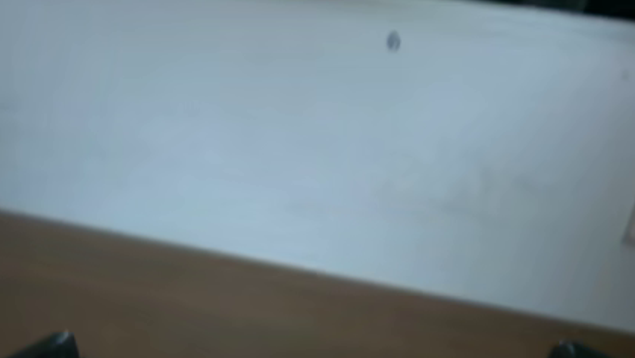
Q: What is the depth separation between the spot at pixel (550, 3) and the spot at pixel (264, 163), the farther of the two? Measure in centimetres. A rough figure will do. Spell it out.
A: Twelve centimetres.
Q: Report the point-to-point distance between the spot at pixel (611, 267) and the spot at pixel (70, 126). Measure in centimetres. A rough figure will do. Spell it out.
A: Seventy-seven centimetres.
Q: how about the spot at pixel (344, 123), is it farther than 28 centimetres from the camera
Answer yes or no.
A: Yes.
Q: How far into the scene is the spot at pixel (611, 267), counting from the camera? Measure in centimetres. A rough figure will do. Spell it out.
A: Sixty-four centimetres.
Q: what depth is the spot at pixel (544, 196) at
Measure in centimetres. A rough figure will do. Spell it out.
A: Sixty-three centimetres.
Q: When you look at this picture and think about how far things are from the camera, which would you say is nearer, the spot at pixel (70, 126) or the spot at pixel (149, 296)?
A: The spot at pixel (149, 296).
